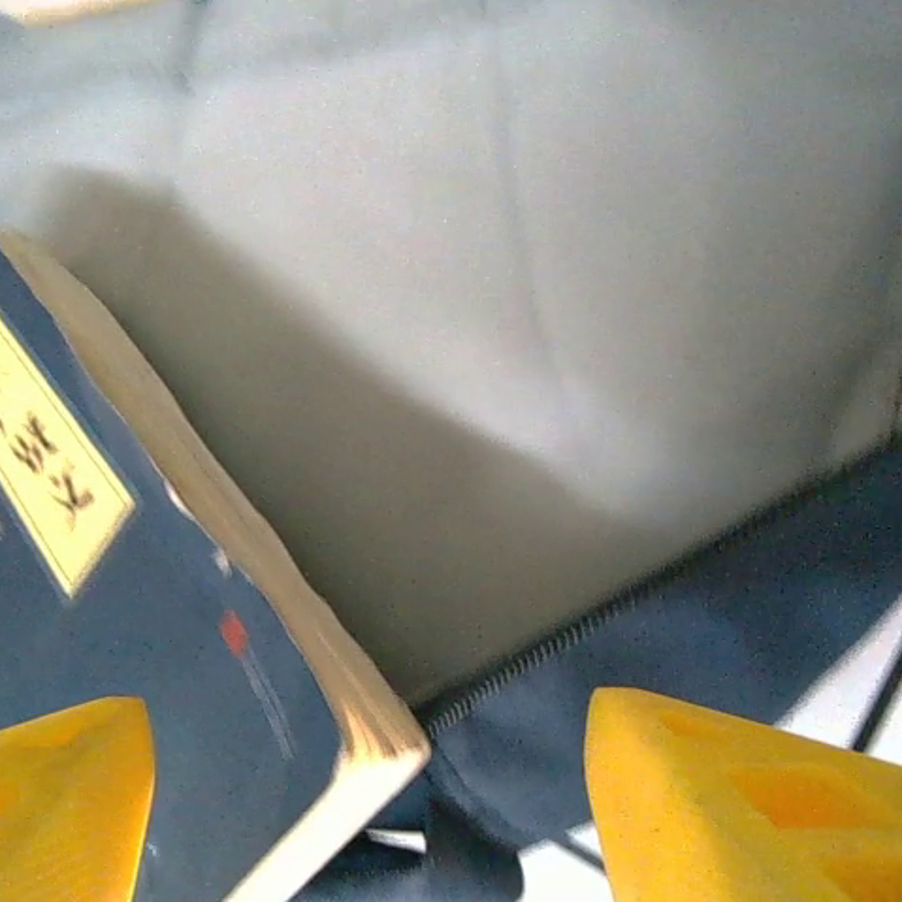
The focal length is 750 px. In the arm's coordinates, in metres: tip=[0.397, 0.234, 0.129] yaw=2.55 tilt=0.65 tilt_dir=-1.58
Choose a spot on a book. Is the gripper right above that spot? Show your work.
Book: at (40, 548)
Going straight down, the gripper lands at: (526, 609)
Gap right in the picture ≈ -0.102 m
Gap up in the picture ≈ 0.019 m
Picture right, in the arm's axes = (cos(yaw), sin(yaw)) = (cos(2.55), sin(2.55)) = (-0.830, 0.558)
Picture up, in the arm's axes = (-sin(yaw), cos(yaw)) = (-0.558, -0.830)
Move = gap right * picture right + gap up * picture up = -0.102 * (-0.830, 0.558) + 0.019 * (-0.558, -0.830) = (0.074, -0.073) m
New position = tip + move = (0.397, 0.234) + (0.074, -0.073) = (0.471, 0.161) m
Length of the move = sqrt(0.074^2 + (-0.073)^2) = 0.104 m
Lined up (within 0.02 m)? 0.104 >= 0.02, so no
